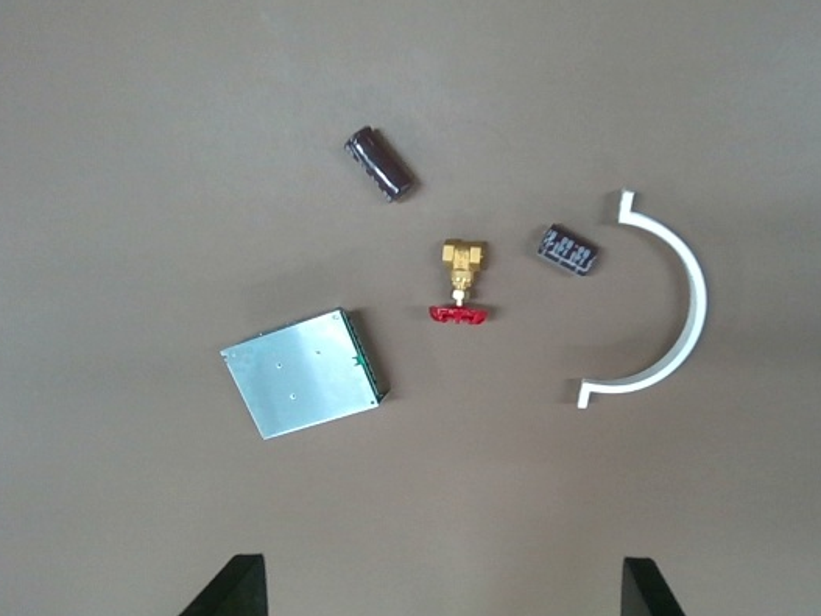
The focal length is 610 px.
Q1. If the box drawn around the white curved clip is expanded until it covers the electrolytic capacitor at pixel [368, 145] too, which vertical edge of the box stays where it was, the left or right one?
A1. Right

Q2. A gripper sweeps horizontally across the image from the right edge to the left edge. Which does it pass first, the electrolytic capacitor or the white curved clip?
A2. The white curved clip

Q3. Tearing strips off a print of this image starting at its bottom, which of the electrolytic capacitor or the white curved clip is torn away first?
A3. The white curved clip

